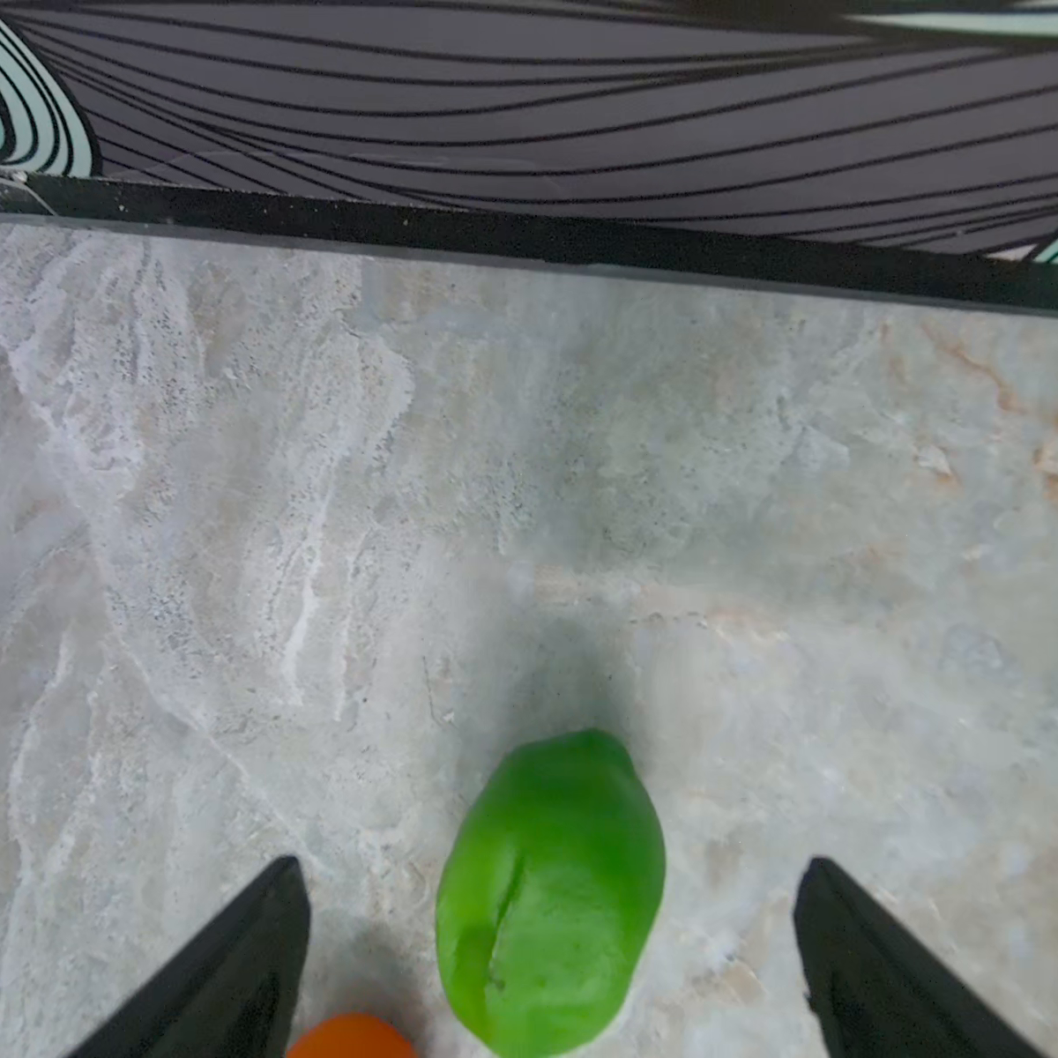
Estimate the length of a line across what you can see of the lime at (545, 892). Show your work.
Actual size ≈ 4.6 cm
Opposite edges: (449, 855), (649, 932)
Apparent size = √((649 − 449)² + (932 − 855)²) = 214 px
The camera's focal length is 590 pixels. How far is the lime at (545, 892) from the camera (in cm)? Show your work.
Distance from the camera = focal length × actual size ÷ apparent size = 590 × 4.6 ÷ 214 = 12.7 cm
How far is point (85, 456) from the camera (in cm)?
20.3
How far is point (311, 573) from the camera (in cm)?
18.7
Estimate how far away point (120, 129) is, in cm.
20.9
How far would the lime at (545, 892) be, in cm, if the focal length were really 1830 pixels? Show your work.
Distance from the camera = focal length × actual size ÷ apparent size = 1830 × 4.6 ÷ 214 = 39.3 cm
